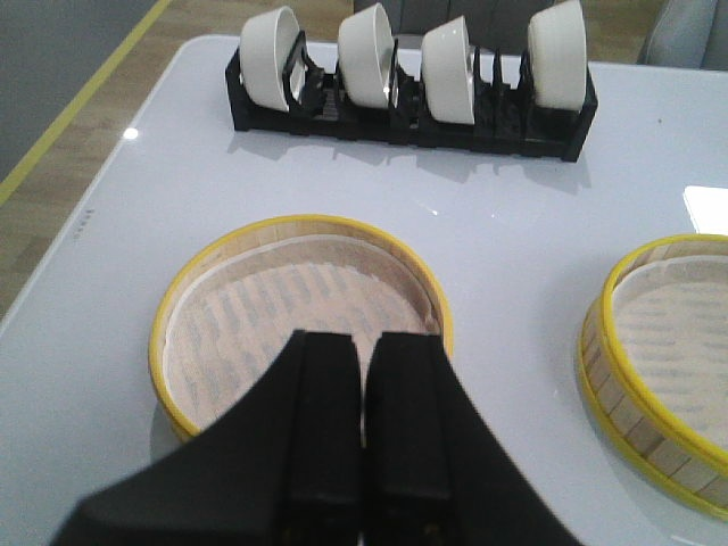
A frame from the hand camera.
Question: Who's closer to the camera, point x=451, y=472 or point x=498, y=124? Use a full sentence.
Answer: Out of point x=451, y=472 and point x=498, y=124, closest to the camera is point x=451, y=472.

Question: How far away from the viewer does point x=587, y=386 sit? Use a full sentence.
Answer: From the lens, point x=587, y=386 is about 43.1 centimetres away.

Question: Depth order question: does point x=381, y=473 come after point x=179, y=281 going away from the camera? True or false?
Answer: false

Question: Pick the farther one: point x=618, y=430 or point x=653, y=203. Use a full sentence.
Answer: Of point x=618, y=430 and point x=653, y=203, the one farther from the camera is point x=653, y=203.

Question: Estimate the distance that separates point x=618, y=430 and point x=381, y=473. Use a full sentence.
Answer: Point x=618, y=430 and point x=381, y=473 sit about 39.1 centimetres from each other.

